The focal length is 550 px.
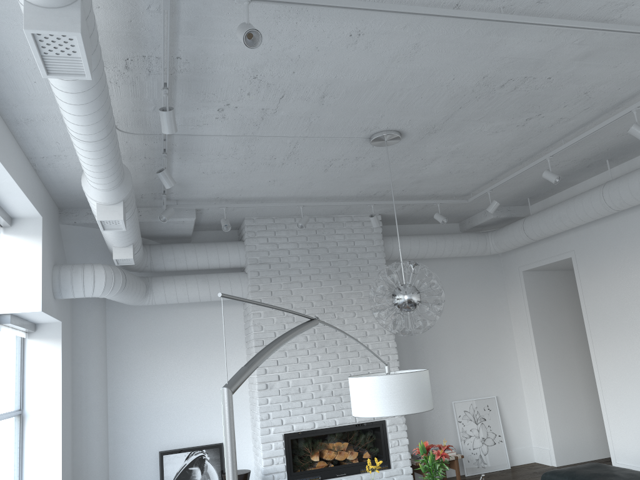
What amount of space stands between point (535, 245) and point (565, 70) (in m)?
3.83

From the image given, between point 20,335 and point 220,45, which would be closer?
point 220,45

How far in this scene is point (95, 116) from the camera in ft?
8.26

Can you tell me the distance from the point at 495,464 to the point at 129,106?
19.9 ft

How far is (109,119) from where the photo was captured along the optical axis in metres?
2.66

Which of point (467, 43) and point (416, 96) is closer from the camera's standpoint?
point (467, 43)

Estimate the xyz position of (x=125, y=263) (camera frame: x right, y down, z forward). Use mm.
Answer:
(-1783, 215, 5075)

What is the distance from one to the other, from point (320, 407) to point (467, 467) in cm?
221

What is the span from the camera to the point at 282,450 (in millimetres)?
5803

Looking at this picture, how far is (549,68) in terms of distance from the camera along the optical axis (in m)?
3.51

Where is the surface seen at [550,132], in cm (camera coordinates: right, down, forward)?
(192, -89, 462)

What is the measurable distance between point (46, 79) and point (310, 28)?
149 centimetres

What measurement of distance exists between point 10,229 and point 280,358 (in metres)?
2.93

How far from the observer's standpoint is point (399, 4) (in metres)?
2.70

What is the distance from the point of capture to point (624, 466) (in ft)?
19.0

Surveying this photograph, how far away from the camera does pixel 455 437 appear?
6976 millimetres

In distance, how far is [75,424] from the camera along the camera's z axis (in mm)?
5621

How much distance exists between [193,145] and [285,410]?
3.14 m

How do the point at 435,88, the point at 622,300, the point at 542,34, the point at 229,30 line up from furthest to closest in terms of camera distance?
1. the point at 622,300
2. the point at 435,88
3. the point at 542,34
4. the point at 229,30

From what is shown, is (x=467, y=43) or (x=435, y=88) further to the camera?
(x=435, y=88)

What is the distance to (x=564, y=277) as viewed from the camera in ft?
24.6

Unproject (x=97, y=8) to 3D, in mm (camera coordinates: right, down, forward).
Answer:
(-1012, -1052, 2517)

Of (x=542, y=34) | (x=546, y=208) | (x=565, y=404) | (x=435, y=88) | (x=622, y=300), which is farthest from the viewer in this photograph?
(x=565, y=404)
